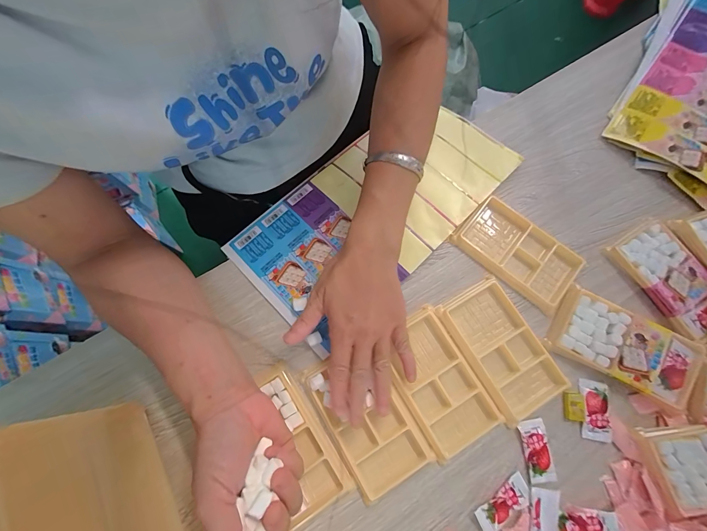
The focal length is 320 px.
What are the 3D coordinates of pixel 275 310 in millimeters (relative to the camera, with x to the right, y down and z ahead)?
(-85, 49, 348)

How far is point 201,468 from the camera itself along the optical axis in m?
0.219

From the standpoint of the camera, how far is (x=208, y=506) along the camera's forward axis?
206 millimetres

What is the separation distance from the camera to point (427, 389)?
331 millimetres

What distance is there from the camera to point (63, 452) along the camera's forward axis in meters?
0.220

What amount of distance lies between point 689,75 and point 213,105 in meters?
0.581

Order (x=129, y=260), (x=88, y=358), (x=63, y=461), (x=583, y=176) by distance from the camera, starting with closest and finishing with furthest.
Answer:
(x=63, y=461) → (x=129, y=260) → (x=88, y=358) → (x=583, y=176)

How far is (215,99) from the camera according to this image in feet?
0.821

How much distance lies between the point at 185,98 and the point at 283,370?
10.07 inches

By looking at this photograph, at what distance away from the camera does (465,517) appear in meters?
0.305

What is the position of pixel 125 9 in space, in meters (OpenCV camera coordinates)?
(-0.132, -0.148, 0.183)

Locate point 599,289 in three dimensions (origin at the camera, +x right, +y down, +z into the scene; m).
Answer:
(0.286, 0.028, 0.368)

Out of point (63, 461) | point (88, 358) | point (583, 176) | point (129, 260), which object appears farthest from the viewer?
point (583, 176)

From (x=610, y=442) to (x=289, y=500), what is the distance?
1.054 feet

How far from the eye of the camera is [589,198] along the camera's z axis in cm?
38.8

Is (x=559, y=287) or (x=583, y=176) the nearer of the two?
(x=559, y=287)

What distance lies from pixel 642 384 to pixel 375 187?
33.5 cm

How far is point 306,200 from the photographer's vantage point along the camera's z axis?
38.2 centimetres

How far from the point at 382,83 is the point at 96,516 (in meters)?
0.413

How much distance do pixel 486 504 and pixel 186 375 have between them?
301 mm

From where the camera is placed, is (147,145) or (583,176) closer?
(147,145)

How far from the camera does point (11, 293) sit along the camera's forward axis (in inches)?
24.79

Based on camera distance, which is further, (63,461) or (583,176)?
(583,176)
